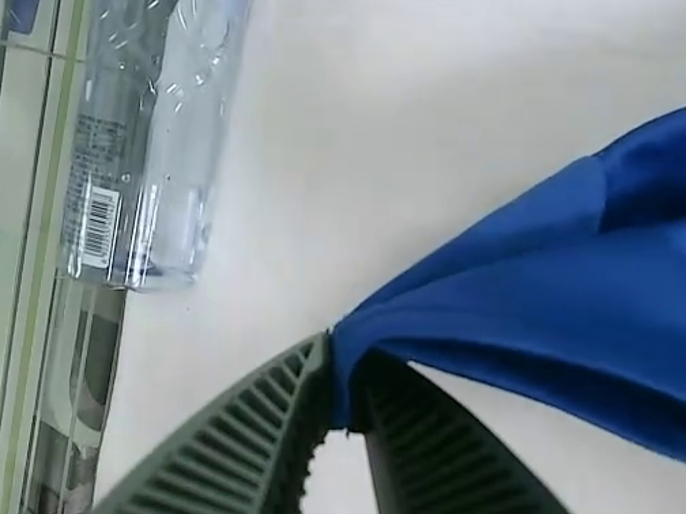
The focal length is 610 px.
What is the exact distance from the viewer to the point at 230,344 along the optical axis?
29.5 centimetres

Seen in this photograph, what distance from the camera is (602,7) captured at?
8.05 inches

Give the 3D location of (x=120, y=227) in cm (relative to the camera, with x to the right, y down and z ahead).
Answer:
(-8.9, -1.2, 25.0)

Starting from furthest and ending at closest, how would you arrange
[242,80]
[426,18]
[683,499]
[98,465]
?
[98,465] > [242,80] > [426,18] > [683,499]

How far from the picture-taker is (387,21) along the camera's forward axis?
24.5 cm

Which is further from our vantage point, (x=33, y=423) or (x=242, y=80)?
(x=33, y=423)

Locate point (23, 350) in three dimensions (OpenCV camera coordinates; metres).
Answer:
(-0.189, 0.055, 0.378)

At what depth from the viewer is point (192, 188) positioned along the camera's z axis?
11.05 inches

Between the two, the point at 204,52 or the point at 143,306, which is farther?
the point at 143,306

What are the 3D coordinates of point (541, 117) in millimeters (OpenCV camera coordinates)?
(71, -50, 217)

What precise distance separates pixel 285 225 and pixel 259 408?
0.174 meters

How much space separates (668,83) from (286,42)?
0.510 ft

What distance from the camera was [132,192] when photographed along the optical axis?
250 mm

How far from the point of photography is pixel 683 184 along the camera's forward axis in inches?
6.78

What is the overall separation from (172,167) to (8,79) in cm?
16.2

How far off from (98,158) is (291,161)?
78 millimetres

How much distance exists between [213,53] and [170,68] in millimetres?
21

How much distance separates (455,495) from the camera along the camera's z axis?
0.088 m

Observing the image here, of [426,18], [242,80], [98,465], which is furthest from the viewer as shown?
[98,465]

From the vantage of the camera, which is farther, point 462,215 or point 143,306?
point 143,306

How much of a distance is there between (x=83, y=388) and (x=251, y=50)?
0.207 metres

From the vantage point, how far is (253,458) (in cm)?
9.5

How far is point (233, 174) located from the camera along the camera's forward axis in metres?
0.288
